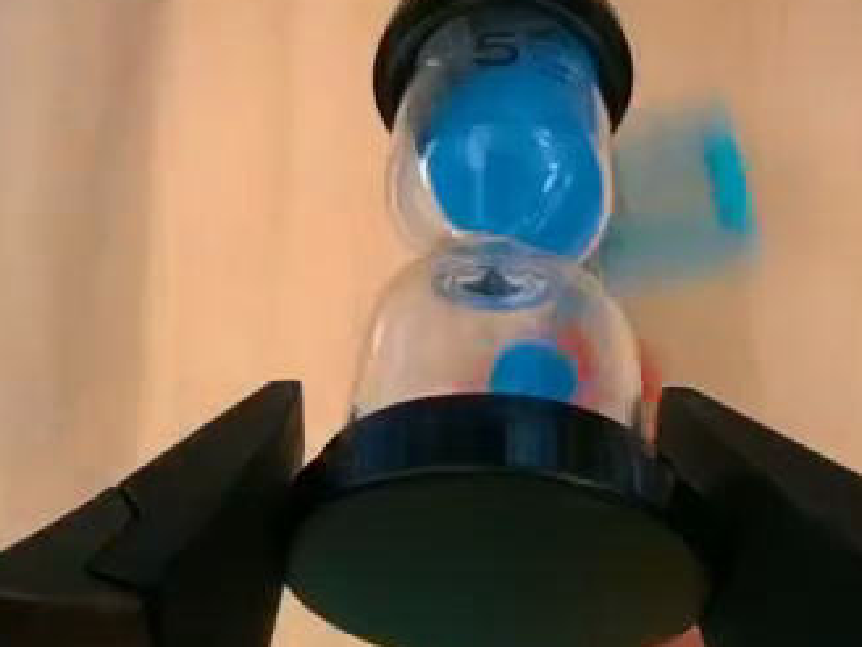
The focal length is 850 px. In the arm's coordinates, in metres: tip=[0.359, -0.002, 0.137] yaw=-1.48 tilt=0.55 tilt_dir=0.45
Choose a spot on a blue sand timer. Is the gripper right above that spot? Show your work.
Blue sand timer: pixel (500, 319)
Spot straight below the gripper: (475, 422)
Error right in the image: about 0.005 m
Error up in the image: about 0.011 m
Image right, in the arm's axes = (cos(yaw), sin(yaw)) = (cos(-1.48), sin(-1.48)) = (0.091, -0.996)
Image up, in the arm's axes = (-sin(yaw), cos(yaw)) = (0.996, 0.091)
Move = error right * image right + error up * image up = 0.005 * (0.091, -0.996) + 0.011 * (0.996, 0.091) = (0.011, -0.004) m
Target = tip + move = (0.359, -0.002) + (0.011, -0.004) = (0.370, -0.006) m
Length of the move = sqrt(0.011^2 + (-0.004)^2) = 0.012 m
Lined up (within 0.02 m)? 0.012 < 0.02, so yes
